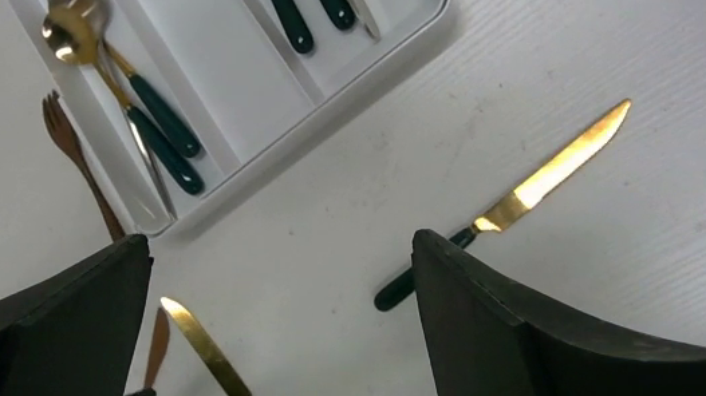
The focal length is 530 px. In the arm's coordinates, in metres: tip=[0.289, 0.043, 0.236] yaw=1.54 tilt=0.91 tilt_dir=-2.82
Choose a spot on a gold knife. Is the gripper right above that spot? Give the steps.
Gold knife: pixel (527, 197)
Spot straight below the gripper: (423, 190)
Offset right in the image: about 0.062 m
Offset up in the image: about -0.003 m
Image right, in the arm's axes = (cos(yaw), sin(yaw)) = (cos(1.54), sin(1.54)) = (0.031, 1.000)
Image up, in the arm's axes = (-sin(yaw), cos(yaw)) = (-1.000, 0.031)
Move = offset right * image right + offset up * image up = 0.062 * (0.031, 1.000) + (-0.003) * (-1.000, 0.031) = (0.005, 0.062) m
New position = tip + move = (0.289, 0.043) + (0.005, 0.062) = (0.294, 0.105) m
Length of the move = sqrt(0.005^2 + 0.062^2) = 0.062 m
Lined up (within 0.02 m)? 0.062 >= 0.02, so no
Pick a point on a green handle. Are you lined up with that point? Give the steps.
Green handle: pixel (298, 31)
Spot straight below the gripper: (423, 190)
Offset right in the image: about -0.077 m
Offset up in the image: about 0.106 m
Image right, in the arm's axes = (cos(yaw), sin(yaw)) = (cos(1.54), sin(1.54)) = (0.031, 1.000)
Image up, in the arm's axes = (-sin(yaw), cos(yaw)) = (-1.000, 0.031)
Move = offset right * image right + offset up * image up = -0.077 * (0.031, 1.000) + 0.106 * (-1.000, 0.031) = (-0.108, -0.074) m
New position = tip + move = (0.289, 0.043) + (-0.108, -0.074) = (0.181, -0.031) m
Length of the move = sqrt((-0.108)^2 + (-0.074)^2) = 0.131 m
Lined up (within 0.02 m)? 0.131 >= 0.02, so no
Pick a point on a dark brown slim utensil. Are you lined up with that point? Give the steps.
Dark brown slim utensil: pixel (56, 123)
Spot straight below the gripper: (423, 190)
Offset right in the image: about -0.306 m
Offset up in the image: about 0.053 m
Image right, in the arm's axes = (cos(yaw), sin(yaw)) = (cos(1.54), sin(1.54)) = (0.031, 1.000)
Image up, in the arm's axes = (-sin(yaw), cos(yaw)) = (-1.000, 0.031)
Move = offset right * image right + offset up * image up = -0.306 * (0.031, 1.000) + 0.053 * (-1.000, 0.031) = (-0.062, -0.304) m
New position = tip + move = (0.289, 0.043) + (-0.062, -0.304) = (0.227, -0.261) m
Length of the move = sqrt((-0.062)^2 + (-0.304)^2) = 0.310 m
Lined up (within 0.02 m)? 0.310 >= 0.02, so no
